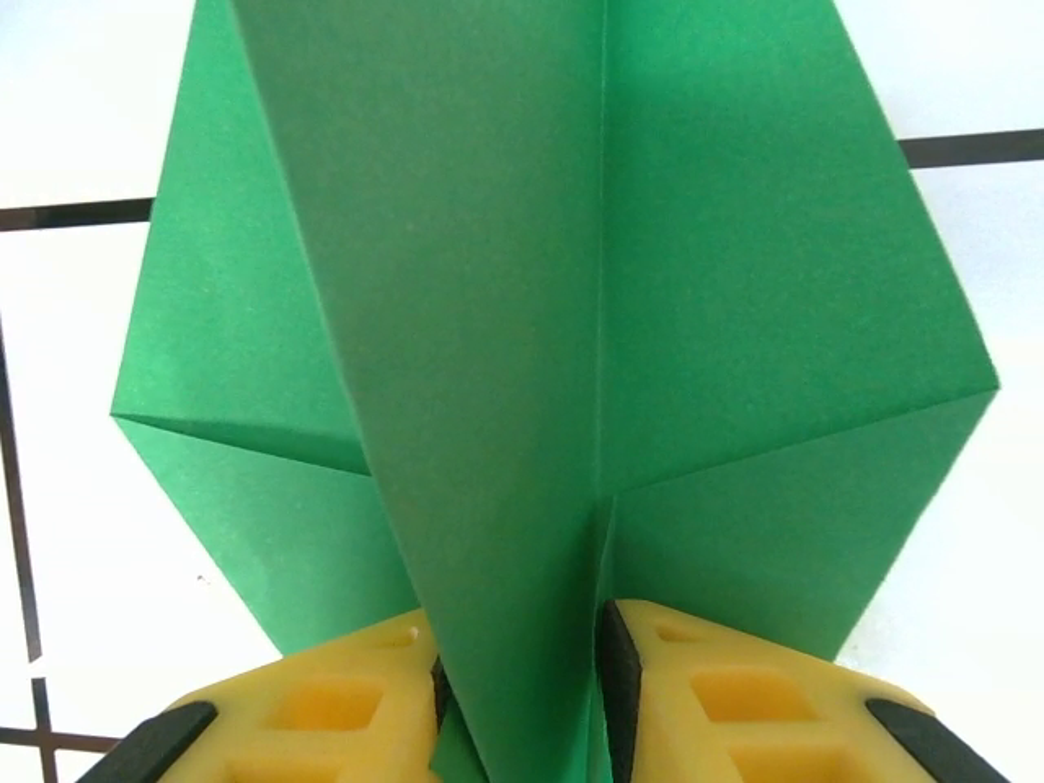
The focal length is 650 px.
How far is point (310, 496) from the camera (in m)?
0.10
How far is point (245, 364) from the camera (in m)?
0.09
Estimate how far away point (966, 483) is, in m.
0.09
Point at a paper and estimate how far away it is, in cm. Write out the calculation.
Position in the image: (584, 273)
Opposite edges: (118, 391), (990, 391)
Span in the image = 990 - 118 = 872 px
Physical span ≈ 11.7 cm
Depth = focal length · physical span / span in the image = 650 · 11.7 / 872 = 8.7 cm
